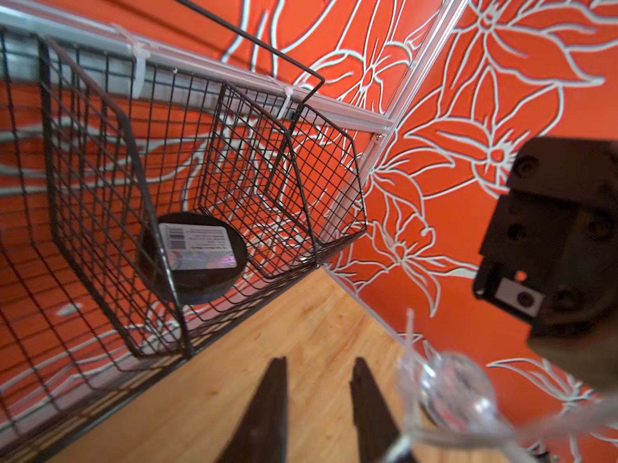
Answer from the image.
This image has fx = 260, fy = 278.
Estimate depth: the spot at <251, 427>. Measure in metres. The estimated depth of the spot at <251, 427> from the camera is 0.067 metres.
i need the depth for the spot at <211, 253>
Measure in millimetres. The spot at <211, 253> lies at roughly 217 millimetres from the camera.
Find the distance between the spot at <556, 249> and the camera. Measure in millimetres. Looking through the camera, the spot at <556, 249> is about 83 millimetres away.
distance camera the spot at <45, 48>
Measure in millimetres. The spot at <45, 48> lies at roughly 134 millimetres from the camera.
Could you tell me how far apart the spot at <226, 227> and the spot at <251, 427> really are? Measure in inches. Taking depth into account, the spot at <226, 227> and the spot at <251, 427> are 7.8 inches apart.
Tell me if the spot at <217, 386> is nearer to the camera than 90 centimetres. Yes
